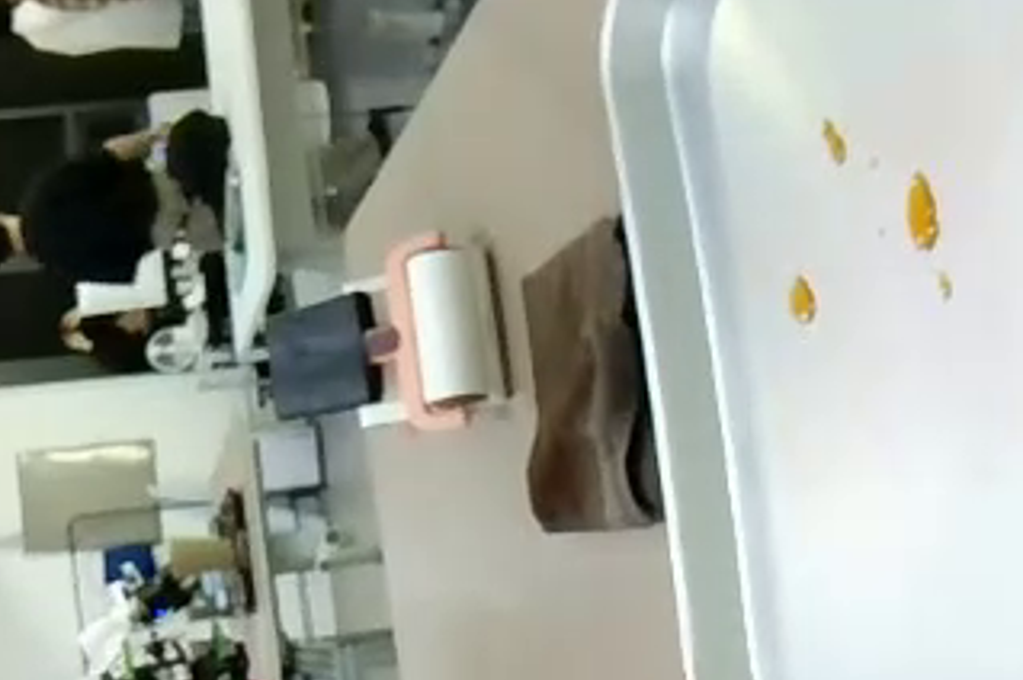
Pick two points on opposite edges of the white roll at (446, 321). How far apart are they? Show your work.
Physical size ≈ 10.7 cm
Edge pixels: (434, 250), (461, 402)
Size in pixels = sqrt((461 - 434)^2 + (402 - 250)^2) = 154 px
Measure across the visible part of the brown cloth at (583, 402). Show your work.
Physical size ≈ 15.8 cm
Edge pixels: (564, 250), (599, 527)
Size in pixels = sqrt((599 - 564)^2 + (527 - 250)^2) = 279 px
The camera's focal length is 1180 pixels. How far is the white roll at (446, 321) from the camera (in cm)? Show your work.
Depth = focal length * physical size / size in pixels = 1180 * 10.7 / 154 = 82.0 cm
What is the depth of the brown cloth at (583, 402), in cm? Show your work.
Depth = focal length * physical size / size in pixels = 1180 * 15.8 / 279 = 66.8 cm
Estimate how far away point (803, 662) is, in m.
0.45
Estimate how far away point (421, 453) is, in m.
1.07
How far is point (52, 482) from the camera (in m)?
6.00
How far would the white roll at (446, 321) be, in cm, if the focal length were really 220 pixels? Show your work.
Depth = focal length * physical size / size in pixels = 220 * 10.7 / 154 = 15.3 cm
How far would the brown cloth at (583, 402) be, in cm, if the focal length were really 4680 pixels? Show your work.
Depth = focal length * physical size / size in pixels = 4680 * 15.8 / 279 = 265.0 cm
